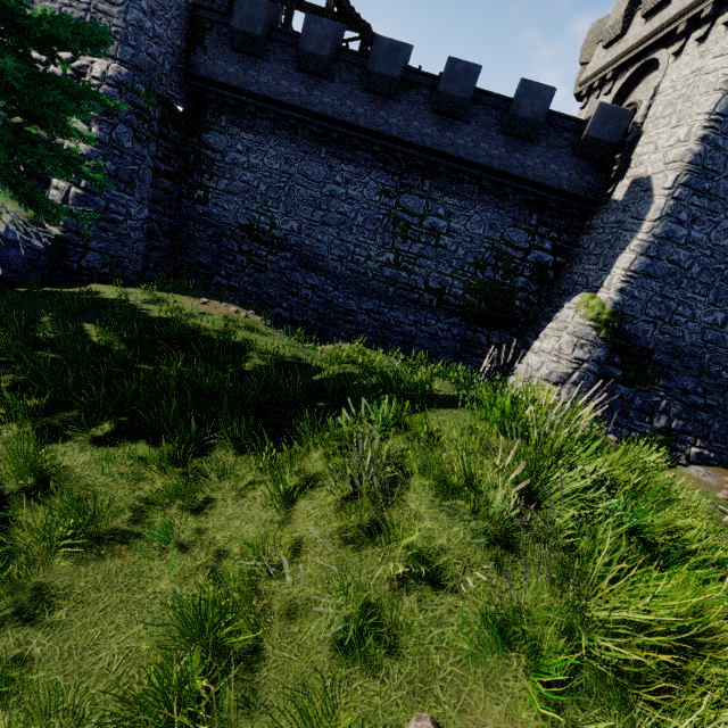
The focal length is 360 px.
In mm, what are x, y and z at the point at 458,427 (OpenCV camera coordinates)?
(1516, 1007, 5809)

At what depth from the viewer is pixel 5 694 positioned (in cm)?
347

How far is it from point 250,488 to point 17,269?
13175 mm

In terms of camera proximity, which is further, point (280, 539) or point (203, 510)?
point (203, 510)

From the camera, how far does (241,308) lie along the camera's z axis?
1488 centimetres

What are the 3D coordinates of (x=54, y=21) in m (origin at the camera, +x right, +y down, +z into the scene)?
(-5.97, -6.61, 7.01)

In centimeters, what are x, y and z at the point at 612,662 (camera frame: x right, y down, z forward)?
(232, 279, 340)

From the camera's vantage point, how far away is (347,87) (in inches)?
609

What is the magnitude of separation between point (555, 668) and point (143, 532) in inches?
192

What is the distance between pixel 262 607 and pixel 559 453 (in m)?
4.41

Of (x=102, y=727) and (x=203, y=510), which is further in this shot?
(x=203, y=510)

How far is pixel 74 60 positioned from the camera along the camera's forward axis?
1404cm

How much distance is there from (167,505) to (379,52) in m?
17.5

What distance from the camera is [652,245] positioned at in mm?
12492

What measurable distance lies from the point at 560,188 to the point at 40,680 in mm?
19205

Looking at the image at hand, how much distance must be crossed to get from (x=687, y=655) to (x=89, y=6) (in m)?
23.6

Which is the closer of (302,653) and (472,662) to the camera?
(472,662)

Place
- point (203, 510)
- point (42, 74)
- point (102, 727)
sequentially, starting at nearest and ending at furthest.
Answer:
point (102, 727) → point (203, 510) → point (42, 74)

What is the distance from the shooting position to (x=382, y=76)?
48.4ft

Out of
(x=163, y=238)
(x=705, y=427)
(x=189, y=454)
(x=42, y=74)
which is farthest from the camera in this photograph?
(x=163, y=238)

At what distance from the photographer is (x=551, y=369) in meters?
13.4

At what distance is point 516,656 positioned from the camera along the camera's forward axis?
132 inches

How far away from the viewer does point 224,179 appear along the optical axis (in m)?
17.8
